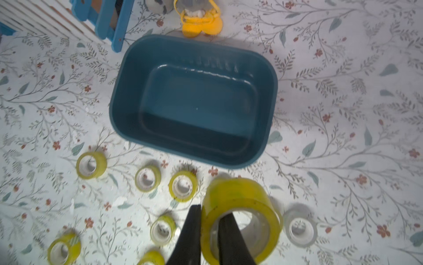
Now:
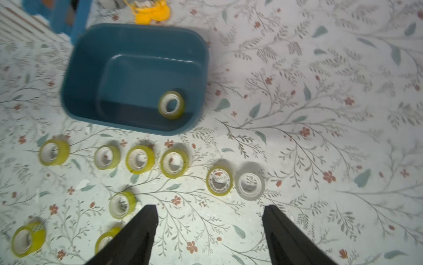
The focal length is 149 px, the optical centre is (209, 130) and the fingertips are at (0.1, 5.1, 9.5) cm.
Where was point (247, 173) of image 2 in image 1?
[299, 218]
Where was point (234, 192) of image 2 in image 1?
[282, 233]
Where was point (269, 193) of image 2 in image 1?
[317, 239]
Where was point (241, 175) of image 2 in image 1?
[292, 219]
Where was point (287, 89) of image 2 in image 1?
[346, 130]
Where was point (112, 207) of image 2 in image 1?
[153, 232]
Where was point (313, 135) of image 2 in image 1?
[370, 184]
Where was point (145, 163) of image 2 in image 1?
[190, 191]
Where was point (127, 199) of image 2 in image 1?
[169, 226]
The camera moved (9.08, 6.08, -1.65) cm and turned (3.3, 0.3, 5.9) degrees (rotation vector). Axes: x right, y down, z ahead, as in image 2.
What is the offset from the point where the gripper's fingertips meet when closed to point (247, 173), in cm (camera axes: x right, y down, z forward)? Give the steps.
Match in image 1: (299, 218)
Lens distortion: small
Without the rotation = (299, 218) rotated by (-3.3, -0.3, -5.9) degrees = (310, 219)
Disparity in x = 310 - 247 = 63 px
Pixels from centre = 310 - 209 = 101 px
Depth = (focal length * move right - pixels from centre * move ahead) / disparity = (149 * 9.08 - 101 * (-1.65)) / 63 = (1352.92 - (-166.65)) / 63 = 1519.57 / 63 = 24.1 cm
Right of the camera ~ 6.2 cm
Down from the camera ~ 6.6 cm
From the fingertips = (right, down, depth) - fingertips = (6.2, 6.6, 24.1) - (0.1, 5.1, 9.5) = (6.1, 1.5, 14.6) cm
Between the fingers? no
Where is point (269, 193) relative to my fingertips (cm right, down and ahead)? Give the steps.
Match in image 1: (317, 239)
Lens distortion: small
Without the rotation = (317, 239) rotated by (-3.3, -0.3, -5.9) degrees = (332, 240)
Disparity in x = 332 - 269 = 63 px
Pixels from centre = 332 - 209 = 123 px
Depth = (focal length * move right - pixels from centre * move ahead) / disparity = (149 * 9.08 - 123 * (-1.65)) / 63 = (1352.92 - (-202.95)) / 63 = 1555.87 / 63 = 24.7 cm
Right of the camera ~ 9.9 cm
Down from the camera ~ 9.8 cm
From the fingertips = (right, down, depth) - fingertips = (9.9, 9.8, 24.7) - (0.1, 5.1, 9.5) = (9.8, 4.7, 15.2) cm
Between the fingers? no
